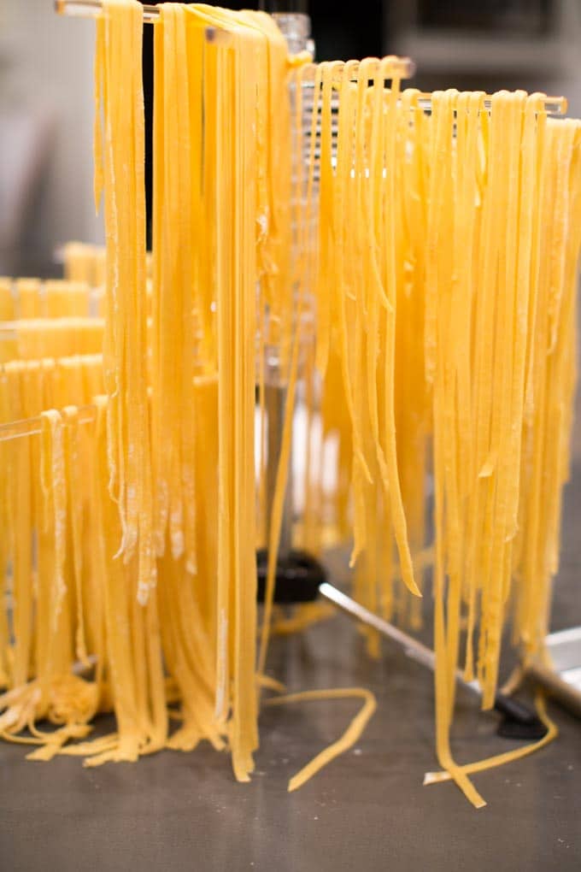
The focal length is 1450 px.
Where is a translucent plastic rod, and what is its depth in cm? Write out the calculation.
Position in the image: (549, 103)
Edge pixels: (419, 102), (566, 105)
Span in the image = √((566 - 419)² + (105 - 102)²) = 147 px
Physical span ≈ 10.0 cm
Distance from the camera = focal length × physical span / span in the image = 1450 × 10.0 / 147 = 98.6 cm
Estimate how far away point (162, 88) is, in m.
0.960
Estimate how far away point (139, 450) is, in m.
0.988
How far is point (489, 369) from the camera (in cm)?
99.4
